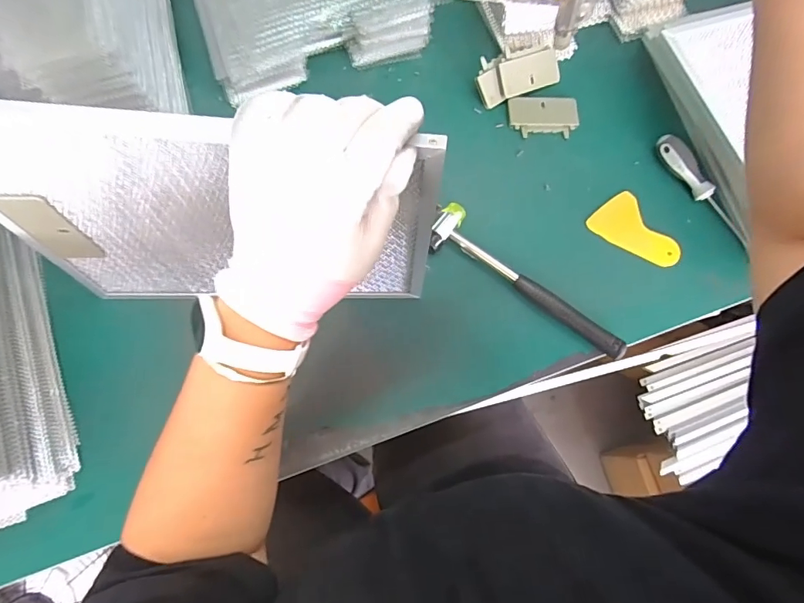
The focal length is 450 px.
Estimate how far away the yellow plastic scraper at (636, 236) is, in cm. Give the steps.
Opposite edges: (607, 200), (669, 267)
Actual span ≈ 10.6 cm
Span in pixels = √((669 − 607)² + (267 − 200)²) = 91 px
Distance = focal length × actual span / span in pixels = 450 × 10.6 / 91 = 52.4 cm
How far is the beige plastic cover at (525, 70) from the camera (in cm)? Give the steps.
Opposite edges: (499, 81), (558, 62)
Actual span ≈ 7.7 cm
Span in pixels = √((558 − 499)² + (81 − 62)²) = 62 px
Distance = focal length × actual span / span in pixels = 450 × 7.7 / 62 = 55.9 cm
